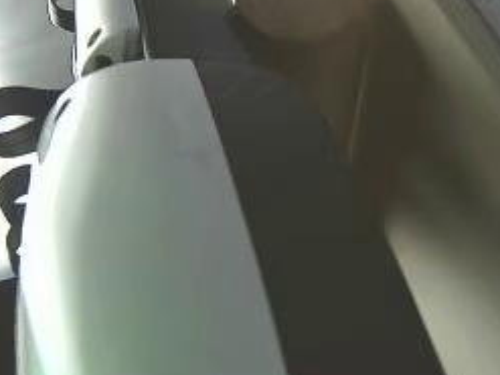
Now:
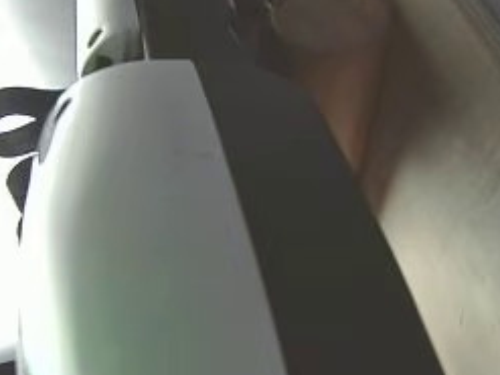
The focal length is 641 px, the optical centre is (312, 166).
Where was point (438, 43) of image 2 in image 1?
out of view
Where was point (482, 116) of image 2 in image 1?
out of view
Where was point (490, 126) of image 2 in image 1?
out of view
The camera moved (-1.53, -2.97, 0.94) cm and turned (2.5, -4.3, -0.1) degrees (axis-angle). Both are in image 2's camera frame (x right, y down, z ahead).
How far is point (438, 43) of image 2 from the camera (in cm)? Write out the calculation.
Match in image 1: out of view, so can't triangulate
Estimated depth ≈ 13.6 cm
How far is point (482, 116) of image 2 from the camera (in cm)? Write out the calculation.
Match in image 1: out of view, so can't triangulate
Estimated depth ≈ 12.8 cm
